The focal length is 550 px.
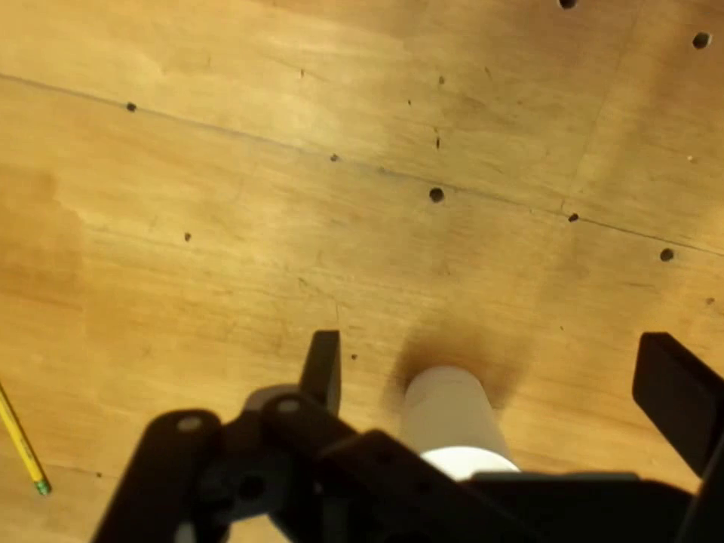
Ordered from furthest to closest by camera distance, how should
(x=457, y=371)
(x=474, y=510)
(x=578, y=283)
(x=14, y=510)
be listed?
(x=14, y=510)
(x=457, y=371)
(x=578, y=283)
(x=474, y=510)

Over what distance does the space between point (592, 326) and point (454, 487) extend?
0.33m

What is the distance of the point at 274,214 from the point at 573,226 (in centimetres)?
19.4

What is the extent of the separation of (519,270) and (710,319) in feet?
0.46

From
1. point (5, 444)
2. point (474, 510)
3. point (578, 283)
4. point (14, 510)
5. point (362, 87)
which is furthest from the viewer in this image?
point (14, 510)

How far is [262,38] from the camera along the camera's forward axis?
323 mm

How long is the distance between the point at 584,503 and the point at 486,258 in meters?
0.29

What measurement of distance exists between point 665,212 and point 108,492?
0.48 meters

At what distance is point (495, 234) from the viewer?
36.0cm

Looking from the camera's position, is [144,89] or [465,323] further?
[465,323]

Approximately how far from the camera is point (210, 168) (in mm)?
355

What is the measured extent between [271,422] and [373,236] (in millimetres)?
262

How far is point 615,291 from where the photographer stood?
0.37 meters

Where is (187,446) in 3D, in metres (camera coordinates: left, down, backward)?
(0.031, 0.032, -0.101)

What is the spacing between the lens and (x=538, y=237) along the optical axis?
0.36 m

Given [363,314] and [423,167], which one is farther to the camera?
[363,314]

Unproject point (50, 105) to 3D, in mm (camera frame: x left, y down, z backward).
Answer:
(189, -101, -347)

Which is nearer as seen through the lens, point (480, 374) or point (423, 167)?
point (423, 167)

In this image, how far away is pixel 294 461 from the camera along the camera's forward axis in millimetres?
106

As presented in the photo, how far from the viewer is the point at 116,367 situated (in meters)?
0.42

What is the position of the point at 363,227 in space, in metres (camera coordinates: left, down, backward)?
(-0.001, -0.029, -0.364)

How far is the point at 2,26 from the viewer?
1.087ft

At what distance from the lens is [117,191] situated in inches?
14.40
